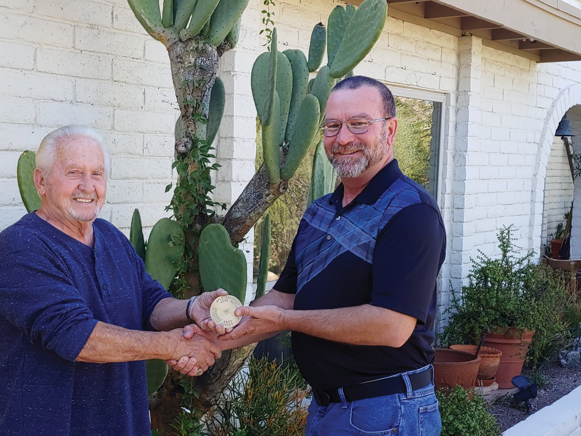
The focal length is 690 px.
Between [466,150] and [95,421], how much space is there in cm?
520

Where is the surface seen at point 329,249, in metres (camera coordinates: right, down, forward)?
(0.14, 0.12, 2.55)

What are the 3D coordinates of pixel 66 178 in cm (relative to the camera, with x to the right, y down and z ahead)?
(-75, -13, 231)

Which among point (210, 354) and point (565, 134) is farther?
point (565, 134)

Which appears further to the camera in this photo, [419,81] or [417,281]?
[419,81]

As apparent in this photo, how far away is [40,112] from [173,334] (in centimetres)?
163

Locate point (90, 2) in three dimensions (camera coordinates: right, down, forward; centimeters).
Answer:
(-104, -112, 361)

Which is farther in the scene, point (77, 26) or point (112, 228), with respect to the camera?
point (77, 26)

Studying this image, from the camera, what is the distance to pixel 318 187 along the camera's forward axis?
3696 mm

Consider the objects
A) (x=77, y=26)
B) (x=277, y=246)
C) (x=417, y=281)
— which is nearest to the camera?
(x=417, y=281)

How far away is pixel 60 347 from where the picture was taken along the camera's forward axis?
82.1 inches

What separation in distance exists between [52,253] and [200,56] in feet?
4.10

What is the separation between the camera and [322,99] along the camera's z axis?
3.28m

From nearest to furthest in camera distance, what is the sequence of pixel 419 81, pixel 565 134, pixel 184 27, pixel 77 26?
pixel 184 27
pixel 77 26
pixel 419 81
pixel 565 134

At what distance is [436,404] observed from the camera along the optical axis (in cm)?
253

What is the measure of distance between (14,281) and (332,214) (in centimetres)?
116

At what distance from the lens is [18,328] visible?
2188mm

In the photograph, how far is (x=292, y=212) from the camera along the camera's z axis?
5.40 m

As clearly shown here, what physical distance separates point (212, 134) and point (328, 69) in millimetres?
642

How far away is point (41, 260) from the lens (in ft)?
7.08

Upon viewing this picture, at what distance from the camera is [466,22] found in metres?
6.48

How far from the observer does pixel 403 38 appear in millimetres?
6020

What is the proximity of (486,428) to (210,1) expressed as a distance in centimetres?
314
